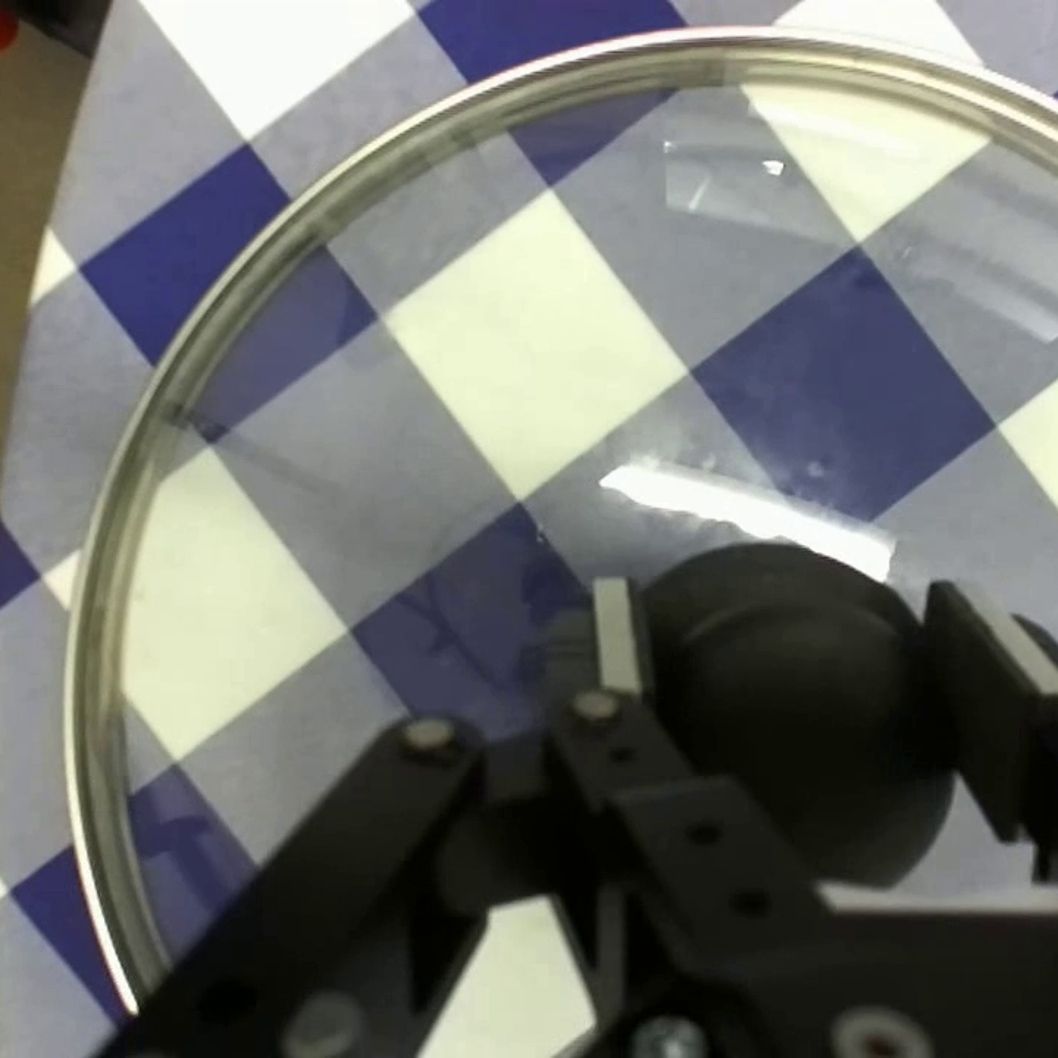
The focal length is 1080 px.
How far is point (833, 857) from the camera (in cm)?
15.1
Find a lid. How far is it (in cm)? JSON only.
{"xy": [553, 338], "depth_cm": 20.7}
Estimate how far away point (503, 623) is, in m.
0.208
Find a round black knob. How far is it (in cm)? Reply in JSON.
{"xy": [797, 704], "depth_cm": 15.0}
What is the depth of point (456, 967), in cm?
11.7
